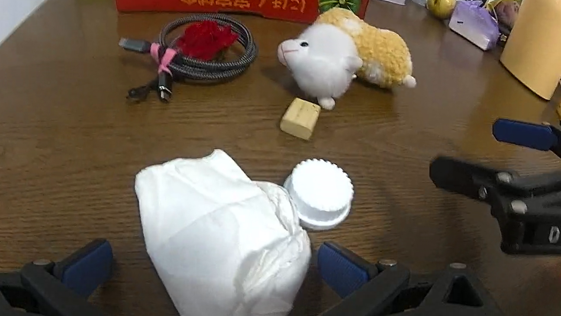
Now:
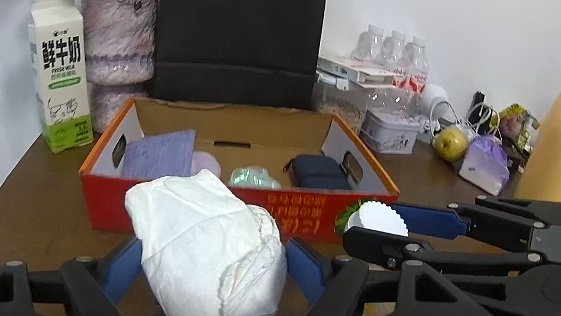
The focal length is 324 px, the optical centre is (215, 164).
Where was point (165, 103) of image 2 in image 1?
out of view
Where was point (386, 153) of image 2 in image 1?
out of view
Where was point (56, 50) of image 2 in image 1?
out of view
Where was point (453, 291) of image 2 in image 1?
on the gripper
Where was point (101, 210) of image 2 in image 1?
out of view
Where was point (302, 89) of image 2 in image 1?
out of view
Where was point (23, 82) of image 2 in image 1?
out of view
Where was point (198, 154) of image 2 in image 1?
out of view
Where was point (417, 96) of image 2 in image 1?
out of view
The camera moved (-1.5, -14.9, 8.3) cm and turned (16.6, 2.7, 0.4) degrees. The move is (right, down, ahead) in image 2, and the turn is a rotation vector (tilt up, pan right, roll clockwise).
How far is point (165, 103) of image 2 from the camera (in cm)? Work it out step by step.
In image 1: out of view, so can't triangulate
Depth by eye ≈ 47.8 cm
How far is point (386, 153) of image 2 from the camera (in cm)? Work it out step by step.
In image 1: out of view, so can't triangulate
Depth by eye ≈ 54.3 cm
